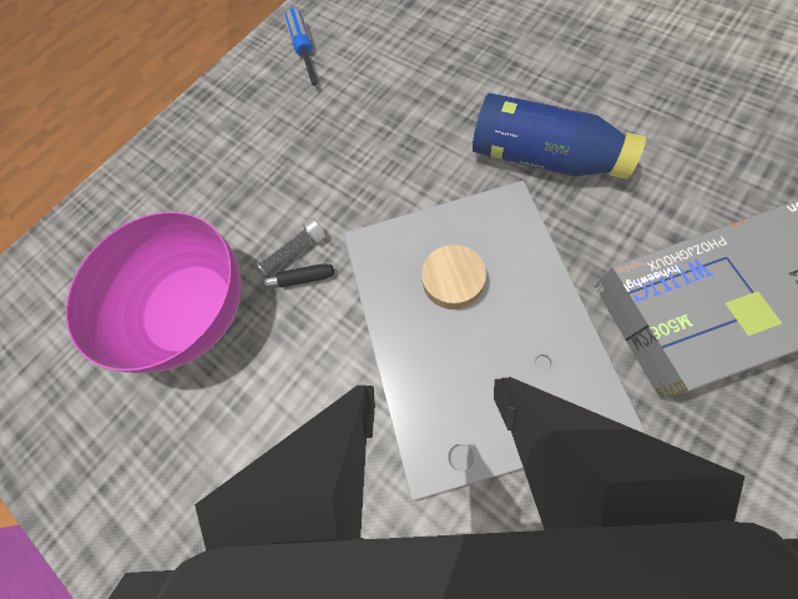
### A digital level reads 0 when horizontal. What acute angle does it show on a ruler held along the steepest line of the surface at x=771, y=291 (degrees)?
about 0 degrees

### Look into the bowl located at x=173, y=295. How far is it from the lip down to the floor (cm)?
about 4cm

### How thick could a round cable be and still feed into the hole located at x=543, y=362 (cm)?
about 1cm

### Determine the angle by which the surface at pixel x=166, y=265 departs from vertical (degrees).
about 48 degrees

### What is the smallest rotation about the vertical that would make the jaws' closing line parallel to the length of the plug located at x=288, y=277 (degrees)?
about 6 degrees

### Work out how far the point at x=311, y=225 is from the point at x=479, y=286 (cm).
about 13cm

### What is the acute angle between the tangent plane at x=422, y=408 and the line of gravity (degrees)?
about 90 degrees

